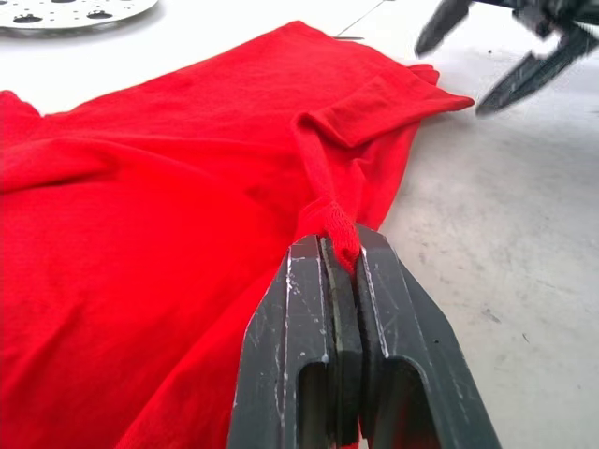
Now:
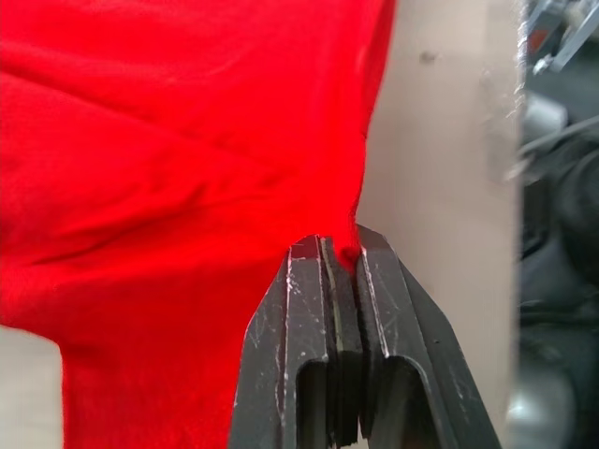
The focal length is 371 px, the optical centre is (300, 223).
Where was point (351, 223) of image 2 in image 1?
on the gripper
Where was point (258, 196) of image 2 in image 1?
out of view
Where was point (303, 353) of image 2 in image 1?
on the gripper
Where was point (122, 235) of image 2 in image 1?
out of view
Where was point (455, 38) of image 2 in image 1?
out of view
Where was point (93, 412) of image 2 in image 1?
out of view
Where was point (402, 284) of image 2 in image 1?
on the gripper
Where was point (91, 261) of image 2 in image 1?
out of view
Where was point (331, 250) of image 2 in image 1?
on the gripper
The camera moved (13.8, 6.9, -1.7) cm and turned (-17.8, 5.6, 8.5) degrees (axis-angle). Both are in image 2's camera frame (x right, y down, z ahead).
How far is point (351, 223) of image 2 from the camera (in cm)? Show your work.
Match in image 1: it moves with the camera, so can't triangulate
Depth by eye: about 8.2 cm
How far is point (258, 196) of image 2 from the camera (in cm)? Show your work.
Match in image 1: out of view, so can't triangulate
Depth by eye: about 12.5 cm
